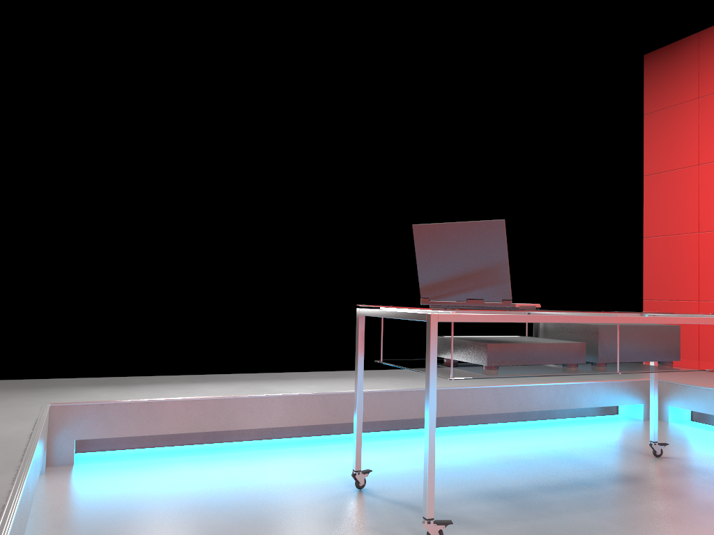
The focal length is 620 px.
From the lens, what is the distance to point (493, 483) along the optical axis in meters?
2.43

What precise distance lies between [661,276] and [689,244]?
33cm

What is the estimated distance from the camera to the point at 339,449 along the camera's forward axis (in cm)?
290

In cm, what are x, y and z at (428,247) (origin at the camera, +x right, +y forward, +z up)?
(25, 213, 7)

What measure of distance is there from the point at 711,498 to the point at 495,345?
1058 millimetres

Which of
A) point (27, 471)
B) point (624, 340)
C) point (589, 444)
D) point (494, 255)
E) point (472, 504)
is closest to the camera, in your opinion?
point (27, 471)

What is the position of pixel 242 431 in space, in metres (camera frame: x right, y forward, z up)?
(-0.56, 3.02, -0.80)

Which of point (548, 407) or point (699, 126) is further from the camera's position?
point (699, 126)

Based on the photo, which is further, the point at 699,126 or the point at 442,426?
the point at 699,126

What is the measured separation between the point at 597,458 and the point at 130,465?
207 centimetres

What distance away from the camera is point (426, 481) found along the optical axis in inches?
71.5

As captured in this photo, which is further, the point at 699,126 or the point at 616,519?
the point at 699,126

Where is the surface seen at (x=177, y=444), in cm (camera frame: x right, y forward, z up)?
(-84, 290, -83)

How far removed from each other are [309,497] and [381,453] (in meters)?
0.70

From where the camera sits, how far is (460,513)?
2074mm

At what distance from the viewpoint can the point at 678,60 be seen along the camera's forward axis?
4739 millimetres

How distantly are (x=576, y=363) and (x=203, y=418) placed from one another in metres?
1.60

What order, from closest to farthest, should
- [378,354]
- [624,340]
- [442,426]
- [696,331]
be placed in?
[624,340] → [442,426] → [378,354] → [696,331]

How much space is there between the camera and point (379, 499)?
2.20m

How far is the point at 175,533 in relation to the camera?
1845 mm

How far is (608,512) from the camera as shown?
6.97 ft

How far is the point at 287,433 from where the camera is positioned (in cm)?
311

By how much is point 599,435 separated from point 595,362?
126 centimetres
